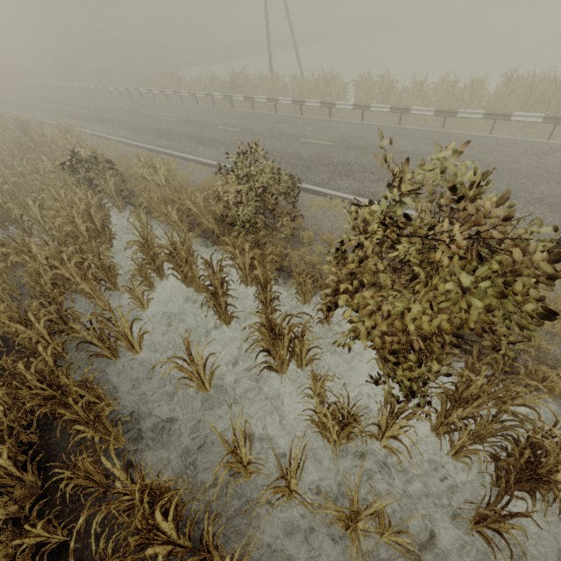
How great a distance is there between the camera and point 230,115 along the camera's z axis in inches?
712

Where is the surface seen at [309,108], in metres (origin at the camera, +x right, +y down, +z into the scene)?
(1.89, -11.08, 18.05)

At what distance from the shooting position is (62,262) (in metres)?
6.88

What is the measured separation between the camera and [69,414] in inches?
182

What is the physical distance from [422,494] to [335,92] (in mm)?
18929

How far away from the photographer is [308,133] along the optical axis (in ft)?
45.9

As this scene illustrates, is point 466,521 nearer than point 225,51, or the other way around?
point 466,521

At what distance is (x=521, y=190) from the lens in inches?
333

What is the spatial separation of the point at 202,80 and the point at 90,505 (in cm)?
2620

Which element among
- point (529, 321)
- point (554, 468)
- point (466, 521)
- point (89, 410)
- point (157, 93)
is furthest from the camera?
point (157, 93)

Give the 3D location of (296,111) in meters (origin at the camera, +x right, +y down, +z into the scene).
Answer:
(1.03, -10.69, 17.77)

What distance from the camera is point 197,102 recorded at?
21953 millimetres

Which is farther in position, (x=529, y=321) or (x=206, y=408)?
(x=206, y=408)

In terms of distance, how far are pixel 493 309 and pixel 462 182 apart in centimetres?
147

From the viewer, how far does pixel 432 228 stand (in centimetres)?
332

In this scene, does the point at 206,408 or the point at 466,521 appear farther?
the point at 206,408

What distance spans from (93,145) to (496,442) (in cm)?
2002

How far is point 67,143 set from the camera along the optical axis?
13484 millimetres

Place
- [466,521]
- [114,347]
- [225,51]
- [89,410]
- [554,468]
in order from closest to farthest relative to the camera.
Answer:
[554,468], [466,521], [89,410], [114,347], [225,51]
